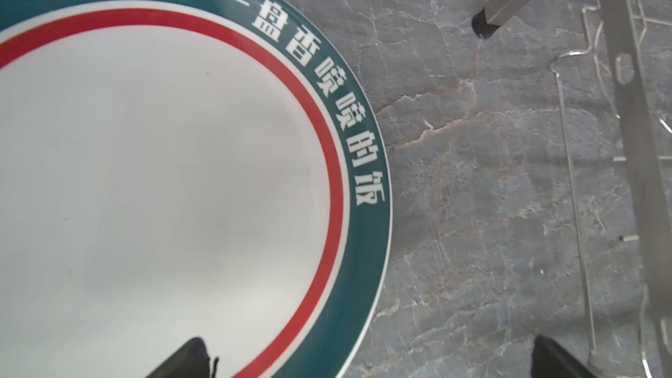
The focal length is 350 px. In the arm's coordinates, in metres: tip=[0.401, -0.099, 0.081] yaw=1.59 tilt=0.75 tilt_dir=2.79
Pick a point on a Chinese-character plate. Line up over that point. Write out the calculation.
Chinese-character plate: pixel (136, 173)
Going straight down, the gripper lands at: (325, 312)
Error right in the picture ≈ -0.080 m
Error up in the picture ≈ 0.055 m
Picture right, in the arm's axes = (cos(yaw), sin(yaw)) = (cos(1.59), sin(1.59)) = (-0.019, 1.000)
Picture up, in the arm's axes = (-sin(yaw), cos(yaw)) = (-1.000, -0.019)
Move = error right · picture right + error up · picture up = -0.080 · (-0.019, 1.000) + 0.055 · (-1.000, -0.019) = (-0.053, -0.081) m
Target = tip + move = (0.401, -0.099) + (-0.053, -0.081) = (0.348, -0.180) m
Distance to move = √((-0.053)² + (-0.081)²) = 0.097 m
Lined up already (within 0.02 m)? 0.097 ≥ 0.02, so no
